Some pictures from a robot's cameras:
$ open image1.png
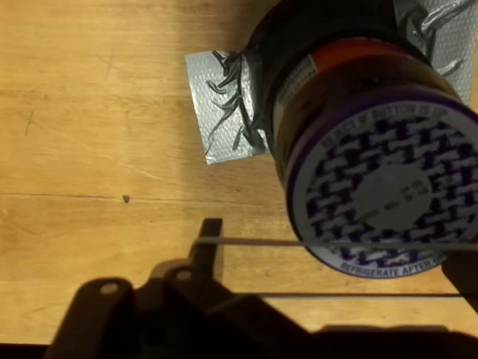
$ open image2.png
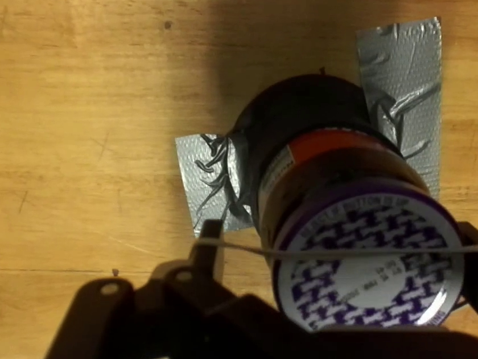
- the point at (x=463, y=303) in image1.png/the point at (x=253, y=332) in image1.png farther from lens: The point at (x=463, y=303) in image1.png.
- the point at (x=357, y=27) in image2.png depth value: 0.233 m.
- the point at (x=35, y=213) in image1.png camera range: 0.301 m.
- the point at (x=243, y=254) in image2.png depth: 0.291 m.
